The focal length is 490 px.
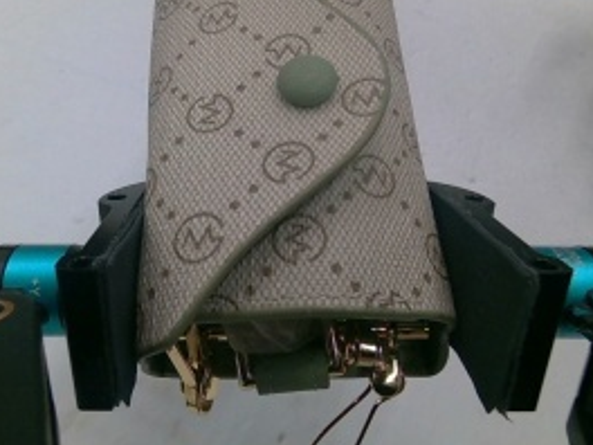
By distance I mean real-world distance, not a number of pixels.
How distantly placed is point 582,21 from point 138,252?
0.321 m

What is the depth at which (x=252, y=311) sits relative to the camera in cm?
8.3

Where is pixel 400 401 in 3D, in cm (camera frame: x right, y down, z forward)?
(3.6, 6.2, 17.5)

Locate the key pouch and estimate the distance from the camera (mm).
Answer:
(277,135), 91 mm

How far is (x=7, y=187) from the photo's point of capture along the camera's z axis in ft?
0.665

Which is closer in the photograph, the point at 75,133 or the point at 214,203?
the point at 214,203

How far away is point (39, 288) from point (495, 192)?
8.07 inches

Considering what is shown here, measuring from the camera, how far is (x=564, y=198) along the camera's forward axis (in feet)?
0.762

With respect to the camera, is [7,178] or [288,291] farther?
[7,178]

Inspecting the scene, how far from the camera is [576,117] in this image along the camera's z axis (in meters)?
0.262

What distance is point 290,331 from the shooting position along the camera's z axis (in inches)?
3.43

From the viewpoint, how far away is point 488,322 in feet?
0.280

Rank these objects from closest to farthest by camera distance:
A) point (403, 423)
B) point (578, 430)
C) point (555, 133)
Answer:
point (578, 430), point (403, 423), point (555, 133)

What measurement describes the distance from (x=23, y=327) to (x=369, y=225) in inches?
2.32

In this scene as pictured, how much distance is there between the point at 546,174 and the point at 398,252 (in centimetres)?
18.2

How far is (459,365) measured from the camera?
184mm

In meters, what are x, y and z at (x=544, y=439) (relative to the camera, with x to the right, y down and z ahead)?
(0.082, 0.073, 0.173)

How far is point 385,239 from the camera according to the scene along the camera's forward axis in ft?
0.296
